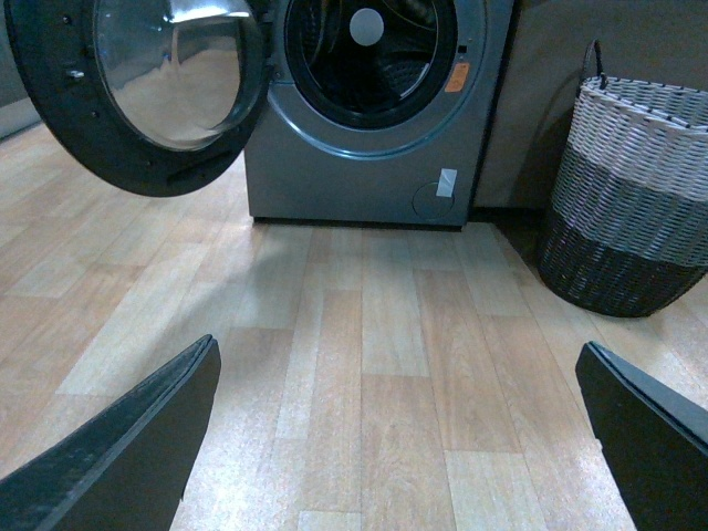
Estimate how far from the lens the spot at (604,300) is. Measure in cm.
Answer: 97.2 cm
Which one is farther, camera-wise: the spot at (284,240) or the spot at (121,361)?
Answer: the spot at (284,240)
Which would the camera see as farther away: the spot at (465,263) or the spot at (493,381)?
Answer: the spot at (465,263)
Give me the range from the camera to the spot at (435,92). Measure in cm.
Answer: 101.9 cm
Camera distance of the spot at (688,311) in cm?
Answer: 102.3 cm
